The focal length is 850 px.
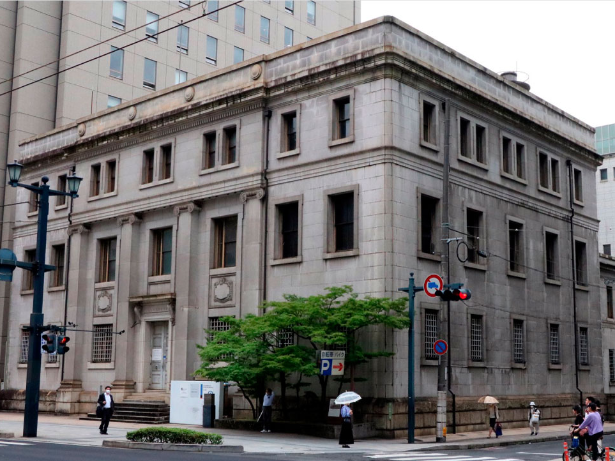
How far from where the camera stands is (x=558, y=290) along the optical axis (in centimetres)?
4225

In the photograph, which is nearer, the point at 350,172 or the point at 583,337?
the point at 350,172

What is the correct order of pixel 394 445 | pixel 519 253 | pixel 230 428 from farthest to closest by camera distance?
pixel 519 253 → pixel 230 428 → pixel 394 445

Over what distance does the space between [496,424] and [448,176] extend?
9606 millimetres

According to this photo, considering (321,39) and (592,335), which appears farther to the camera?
(592,335)

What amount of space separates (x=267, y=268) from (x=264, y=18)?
35.7 meters

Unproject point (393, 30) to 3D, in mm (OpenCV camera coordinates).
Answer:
(3409, -7917, 33561)

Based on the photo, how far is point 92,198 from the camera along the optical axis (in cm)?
4525

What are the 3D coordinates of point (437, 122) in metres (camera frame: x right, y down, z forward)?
(5.44, -4.49, 35.44)

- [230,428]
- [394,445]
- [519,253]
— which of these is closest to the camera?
[394,445]

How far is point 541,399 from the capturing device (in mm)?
39308

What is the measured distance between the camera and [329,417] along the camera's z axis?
31.7 meters

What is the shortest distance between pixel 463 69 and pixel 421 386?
14162 mm

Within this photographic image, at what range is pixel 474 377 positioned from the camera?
35622mm

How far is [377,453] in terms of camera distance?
25.1 metres

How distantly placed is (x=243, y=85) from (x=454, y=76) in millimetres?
9382

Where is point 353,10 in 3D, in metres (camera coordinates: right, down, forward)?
(4.03, -19.26, 74.31)

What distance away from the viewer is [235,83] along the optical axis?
127ft

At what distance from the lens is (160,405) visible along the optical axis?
38.0 m

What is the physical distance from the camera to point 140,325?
41.6 m

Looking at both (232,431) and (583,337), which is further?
(583,337)

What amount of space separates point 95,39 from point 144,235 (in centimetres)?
2054

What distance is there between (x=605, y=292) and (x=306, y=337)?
2692 cm
